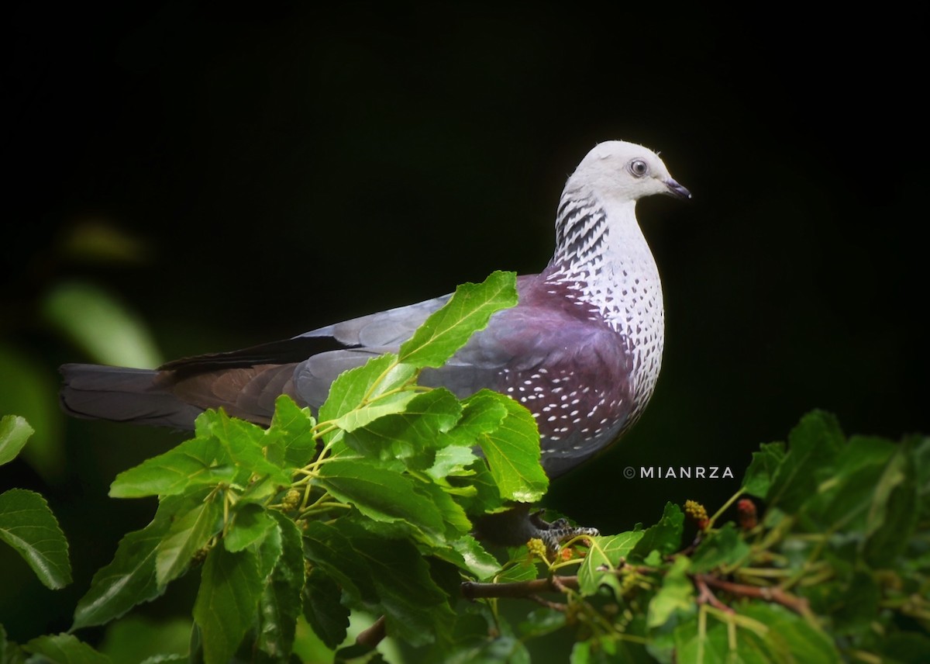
**Let me know the depth of the point at column 421, row 291.**
Roughly 788mm from the viewpoint.

**i need the depth for the pigeon**
740mm.

**Give the depth of the point at column 789, row 566 relative to the camera.**
About 481mm.

**Give me the depth of the point at column 322, row 368.**
I'd estimate 748mm.

**How far does the point at column 528, row 49 lie from the point of view of this shot?**
769mm.

